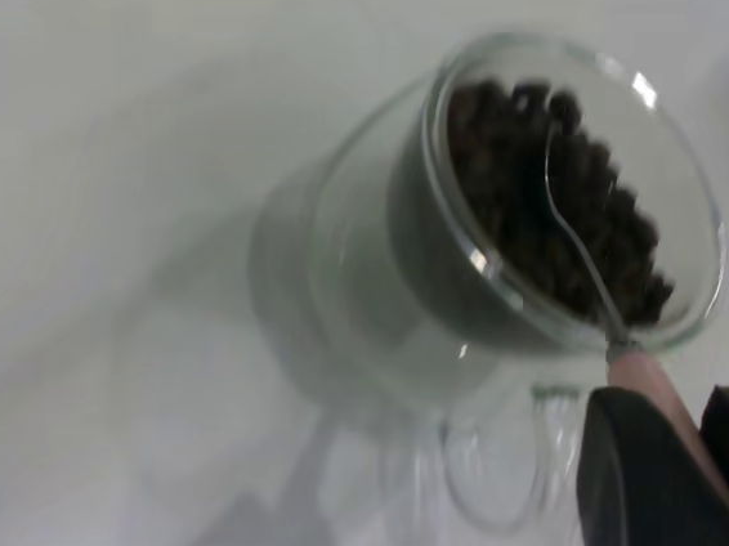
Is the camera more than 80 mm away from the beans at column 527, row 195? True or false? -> true
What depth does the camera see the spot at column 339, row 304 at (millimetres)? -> 240
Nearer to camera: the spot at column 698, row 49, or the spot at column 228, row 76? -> spot at column 228, row 76
